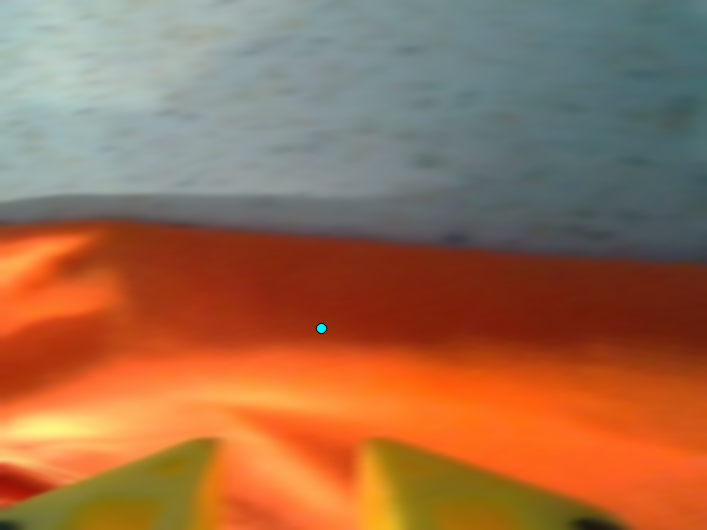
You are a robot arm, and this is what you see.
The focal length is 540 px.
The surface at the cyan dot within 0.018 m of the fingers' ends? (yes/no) no
